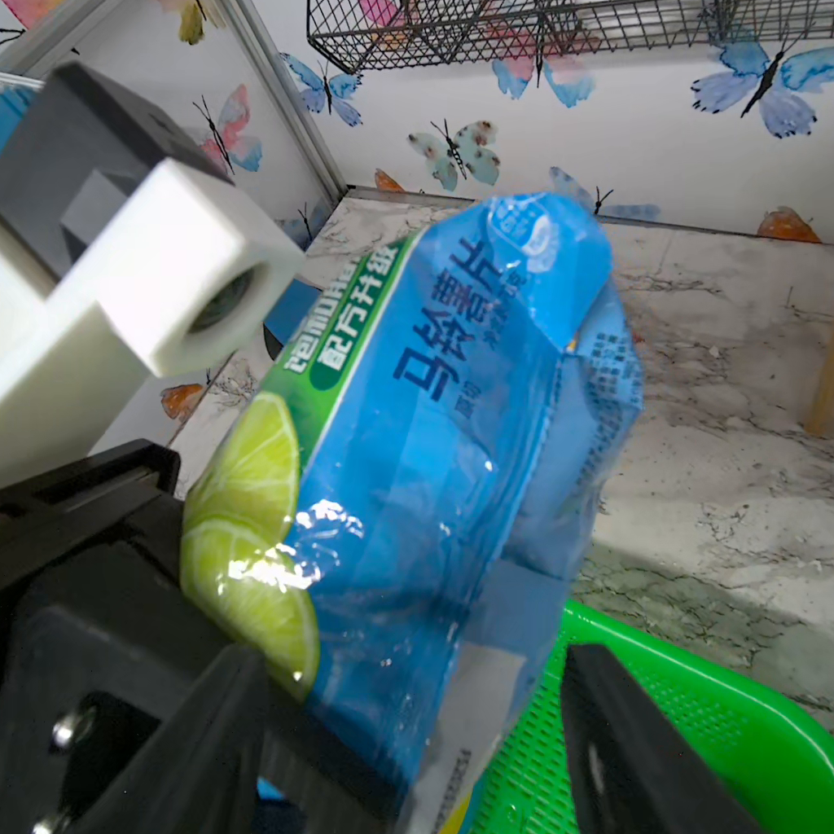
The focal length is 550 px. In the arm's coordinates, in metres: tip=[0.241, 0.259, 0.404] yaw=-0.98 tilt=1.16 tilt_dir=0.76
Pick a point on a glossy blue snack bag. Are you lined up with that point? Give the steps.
Glossy blue snack bag: at (397, 490)
Where the gripper would land if lowered straight down: (402, 682)
Error right in the picture ≈ 0.005 m
Error up in the picture ≈ 0.028 m
Picture right, in the arm's axes = (cos(yaw), sin(yaw)) = (cos(-0.98), sin(-0.98)) = (0.557, -0.830)
Picture up, in the arm's axes = (-sin(yaw), cos(yaw)) = (0.830, 0.557)
Move = error right * picture right + error up * picture up = 0.005 * (0.557, -0.830) + 0.028 * (0.830, 0.557) = (0.026, 0.011) m
Goal = tip + move = (0.241, 0.259) + (0.026, 0.011) = (0.267, 0.270) m
Distance to move = sqrt(0.026^2 + 0.011^2) = 0.028 m
Lined up (within 0.02 m)? 0.028 >= 0.02, so no
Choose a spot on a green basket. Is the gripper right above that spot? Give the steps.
Green basket: at (778, 758)
Where the gripper would land if lowered straight down: (402, 682)
Error right in the picture ≈ 0.107 m
Error up in the picture ≈ 0.014 m (as if seen from straight overhead; perspective puts the point's pixel below the landing spot)
Picture right, in the arm's axes = (cos(yaw), sin(yaw)) = (cos(-0.98), sin(-0.98)) = (0.557, -0.830)
Picture up, in the arm's axes = (-sin(yaw), cos(yaw)) = (0.830, 0.557)
Move = error right * picture right + error up * picture up = 0.107 * (0.557, -0.830) + 0.014 * (0.830, 0.557) = (0.071, -0.081) m
Goal = tip + move = (0.241, 0.259) + (0.071, -0.081) = (0.312, 0.178) m
Distance to move = sqrt(0.071^2 + (-0.081)^2) = 0.108 m
Lined up (within 0.02 m)? 0.108 >= 0.02, so no
